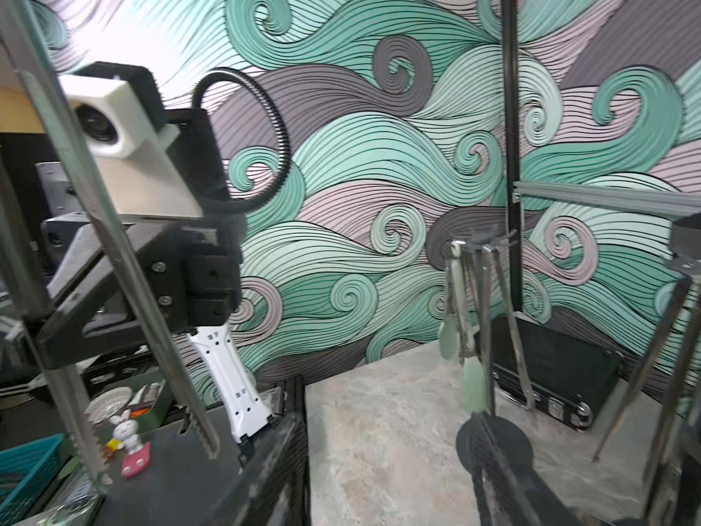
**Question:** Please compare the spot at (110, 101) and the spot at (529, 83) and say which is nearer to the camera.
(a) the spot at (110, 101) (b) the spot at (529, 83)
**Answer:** (a) the spot at (110, 101)

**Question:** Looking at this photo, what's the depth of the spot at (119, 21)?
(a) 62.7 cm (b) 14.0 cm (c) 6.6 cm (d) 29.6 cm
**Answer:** (a) 62.7 cm

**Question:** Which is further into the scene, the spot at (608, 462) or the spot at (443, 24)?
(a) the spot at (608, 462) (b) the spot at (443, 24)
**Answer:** (b) the spot at (443, 24)

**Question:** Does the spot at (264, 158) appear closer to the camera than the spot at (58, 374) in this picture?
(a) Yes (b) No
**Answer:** (b) No

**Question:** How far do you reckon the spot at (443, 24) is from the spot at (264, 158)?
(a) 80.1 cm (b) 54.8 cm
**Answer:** (b) 54.8 cm

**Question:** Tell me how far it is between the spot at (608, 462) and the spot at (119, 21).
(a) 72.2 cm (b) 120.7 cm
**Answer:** (b) 120.7 cm

